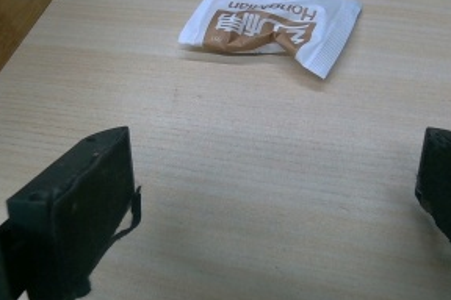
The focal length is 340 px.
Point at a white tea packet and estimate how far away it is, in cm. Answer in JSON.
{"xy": [256, 17], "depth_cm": 14.3}
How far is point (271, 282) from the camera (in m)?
0.098
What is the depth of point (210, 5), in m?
0.154
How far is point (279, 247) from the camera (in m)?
0.103
